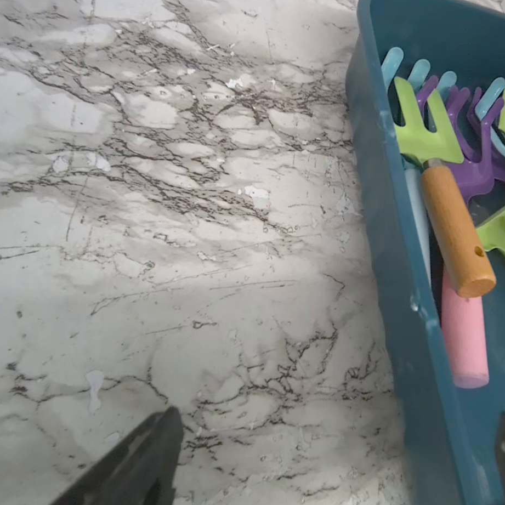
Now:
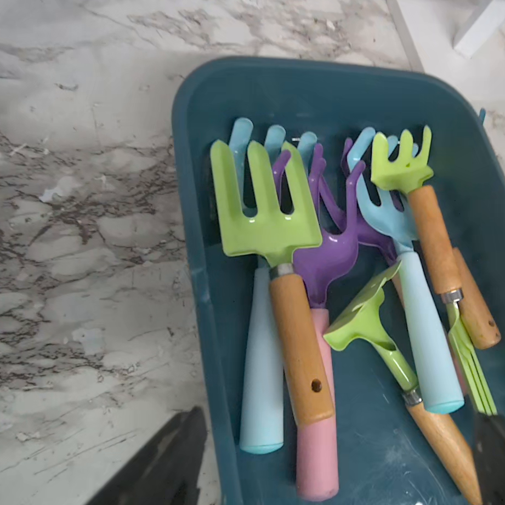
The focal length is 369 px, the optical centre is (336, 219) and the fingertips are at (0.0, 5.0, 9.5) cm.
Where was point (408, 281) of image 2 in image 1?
out of view
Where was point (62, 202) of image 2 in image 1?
[242, 91]
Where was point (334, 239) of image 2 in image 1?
[473, 164]
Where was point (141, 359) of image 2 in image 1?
[298, 225]
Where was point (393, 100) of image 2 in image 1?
out of view
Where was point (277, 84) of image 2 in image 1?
[430, 24]
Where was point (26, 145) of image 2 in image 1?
[218, 45]
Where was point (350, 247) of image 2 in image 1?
[487, 173]
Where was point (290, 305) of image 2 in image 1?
[447, 187]
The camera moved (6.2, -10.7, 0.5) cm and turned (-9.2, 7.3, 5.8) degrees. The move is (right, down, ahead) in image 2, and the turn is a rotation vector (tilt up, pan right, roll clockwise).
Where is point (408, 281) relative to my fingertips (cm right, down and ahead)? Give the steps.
Match in image 1: out of view, so can't triangulate
Estimated depth ≈ 26.7 cm
Right of the camera ≈ 5.2 cm
Down from the camera ≈ 4.2 cm
From the fingertips = (right, down, depth) - fingertips = (5.2, 4.2, 26.7) - (0.0, 5.0, 9.5) = (5.2, -0.8, 17.2) cm
If I closed now, would that point be between the fingertips? no
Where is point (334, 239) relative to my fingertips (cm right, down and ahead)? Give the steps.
Match in image 1: (473, 164)
Lens distortion: small
With the camera's turn undone = (473, 164) rotated by (9.2, -7.3, -5.8) degrees = (417, 93)
Parallax in y = 93 - 239 = -146 px
Pixels from centre = 93 - 219 = -126 px
Depth = (focal length * move down - pixels from centre * move ahead) / parallax = (369 * (-10.7) - (-126) * 0.5) / (-146) = (-3948.3 - (-63)) / (-146) = -3885.3 / (-146) = 26.6 cm
Right of the camera = (x - centre x) * depth / focal length = (334 - 336) * 26.6 / 369 = -0.1 cm
Down from the camera = (y - centre y) * depth / focal length = (239 - 219) * 26.6 / 369 = 1.4 cm
From the fingertips = (right, down, depth) - fingertips = (-0.1, 1.4, 26.6) - (0.0, 5.0, 9.5) = (-0.1, -3.6, 17.1) cm
If I closed now, would that point be between the fingertips? no
